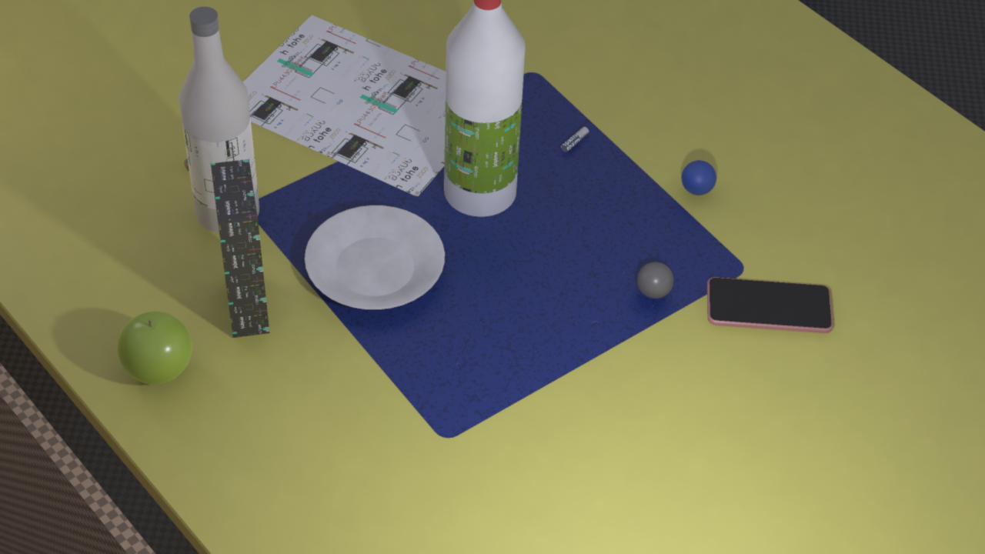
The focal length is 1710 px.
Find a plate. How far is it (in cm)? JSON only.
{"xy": [375, 257], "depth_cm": 199.9}
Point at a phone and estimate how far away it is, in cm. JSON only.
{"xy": [769, 305], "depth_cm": 196.5}
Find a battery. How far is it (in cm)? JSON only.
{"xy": [575, 139], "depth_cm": 213.1}
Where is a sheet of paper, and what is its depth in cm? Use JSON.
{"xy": [354, 103], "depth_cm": 217.5}
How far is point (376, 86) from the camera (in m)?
2.197
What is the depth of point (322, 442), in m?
1.830
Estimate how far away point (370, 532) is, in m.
1.758
